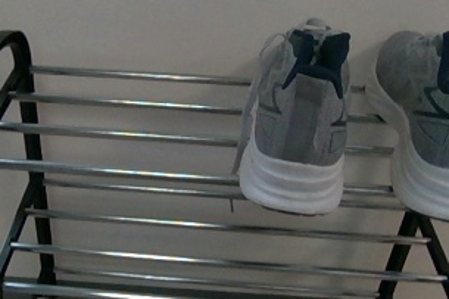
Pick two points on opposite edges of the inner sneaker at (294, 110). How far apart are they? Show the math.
True size ~ 14.6 cm
Edge pixels: (286, 213), (301, 29)
Size in pixels = sqrt((301 - 286)**2 + (213 - 29)**2) = 185 px
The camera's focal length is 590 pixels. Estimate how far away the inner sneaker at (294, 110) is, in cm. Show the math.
Depth = focal length * true size / size in pixels = 590 * 14.6 / 185 = 46.6 cm
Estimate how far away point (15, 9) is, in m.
0.630
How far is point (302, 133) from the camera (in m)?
0.440
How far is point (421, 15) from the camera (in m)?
0.595
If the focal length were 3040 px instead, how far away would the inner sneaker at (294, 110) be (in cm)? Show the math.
Depth = focal length * true size / size in pixels = 3040 * 14.6 / 185 = 239.9 cm
